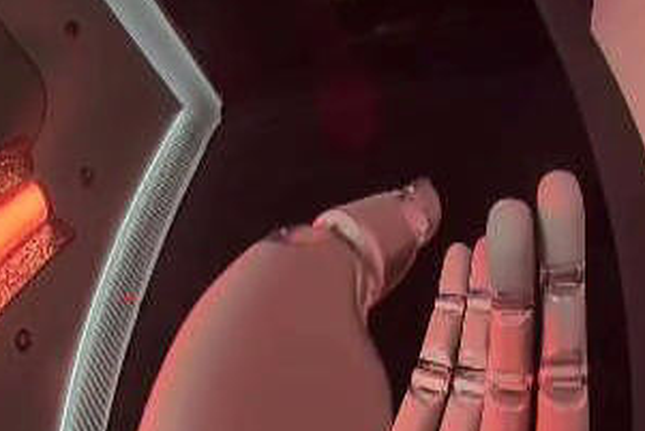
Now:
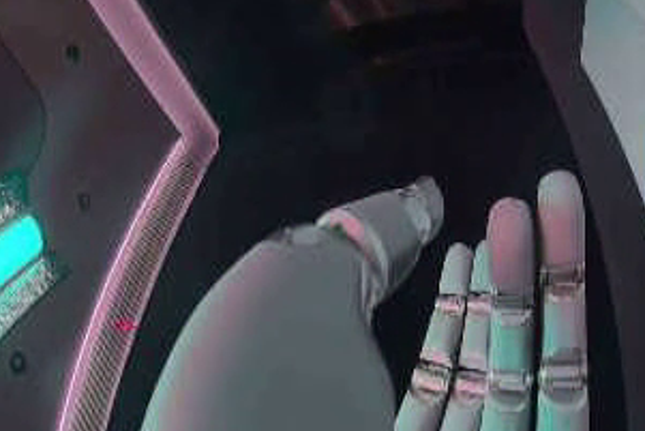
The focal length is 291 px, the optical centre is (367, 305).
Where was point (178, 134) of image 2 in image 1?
[180, 106]
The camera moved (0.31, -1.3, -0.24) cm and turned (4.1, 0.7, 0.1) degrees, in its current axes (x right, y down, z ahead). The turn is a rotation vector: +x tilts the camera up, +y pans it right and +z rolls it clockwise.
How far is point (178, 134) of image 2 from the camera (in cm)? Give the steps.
Same point in image 1: (180, 106)
Lens distortion: too large to triangulate
Estimated depth ≈ 146.3 cm
